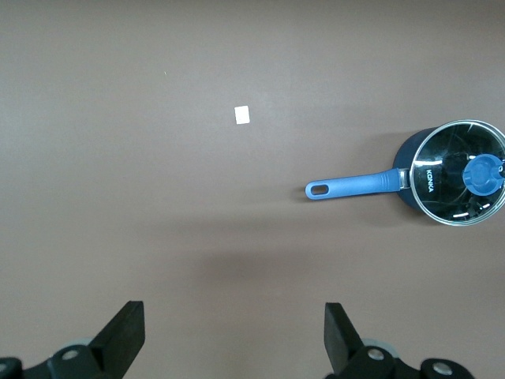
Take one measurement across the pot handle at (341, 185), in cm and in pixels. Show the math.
Physical span: about 16.1 cm
Edges: (305, 189), (400, 179)
Span in pixels = sqrt((400 - 305)^2 + (189 - 179)^2) = 96 px
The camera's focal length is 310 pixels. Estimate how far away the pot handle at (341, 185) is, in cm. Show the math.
Distance from the camera = focal length * physical span / span in pixels = 310 * 16.1 / 96 = 52.0 cm
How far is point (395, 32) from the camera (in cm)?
54.7
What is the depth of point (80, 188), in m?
0.58
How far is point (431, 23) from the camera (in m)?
0.55
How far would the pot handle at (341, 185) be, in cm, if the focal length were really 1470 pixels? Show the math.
Distance from the camera = focal length * physical span / span in pixels = 1470 * 16.1 / 96 = 246.5 cm
